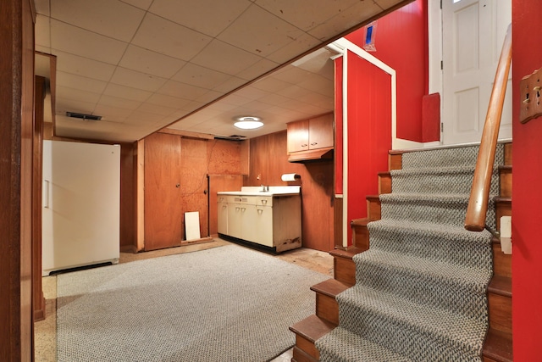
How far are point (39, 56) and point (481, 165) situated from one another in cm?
256

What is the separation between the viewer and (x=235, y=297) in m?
2.50

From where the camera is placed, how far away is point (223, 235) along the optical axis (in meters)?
5.21

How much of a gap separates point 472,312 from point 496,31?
2991 mm

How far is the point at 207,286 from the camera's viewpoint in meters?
2.78

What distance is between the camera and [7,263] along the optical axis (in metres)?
0.65

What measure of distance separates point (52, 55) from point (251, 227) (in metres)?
3.48

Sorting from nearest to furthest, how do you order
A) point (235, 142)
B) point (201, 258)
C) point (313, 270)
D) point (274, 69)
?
point (274, 69), point (313, 270), point (201, 258), point (235, 142)

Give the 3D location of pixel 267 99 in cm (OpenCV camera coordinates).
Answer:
(-5, -103, 309)

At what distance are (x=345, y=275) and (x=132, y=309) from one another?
1970mm

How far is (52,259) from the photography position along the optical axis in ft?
10.3

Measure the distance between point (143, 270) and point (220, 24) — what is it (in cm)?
329

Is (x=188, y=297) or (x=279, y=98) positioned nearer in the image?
(x=188, y=297)

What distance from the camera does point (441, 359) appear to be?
116 cm

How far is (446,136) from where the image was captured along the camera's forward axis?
9.65 ft

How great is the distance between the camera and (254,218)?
436cm

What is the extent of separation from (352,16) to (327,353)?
179 centimetres

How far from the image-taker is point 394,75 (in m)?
2.62

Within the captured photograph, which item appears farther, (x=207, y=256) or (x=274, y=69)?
(x=207, y=256)

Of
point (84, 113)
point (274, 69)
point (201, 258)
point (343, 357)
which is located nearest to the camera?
point (343, 357)

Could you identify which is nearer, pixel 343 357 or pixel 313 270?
pixel 343 357

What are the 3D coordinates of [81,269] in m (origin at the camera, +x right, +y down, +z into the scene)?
(-2.65, 1.23, 3.41)

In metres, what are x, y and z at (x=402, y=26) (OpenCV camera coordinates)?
(1.51, -1.77, 2.80)
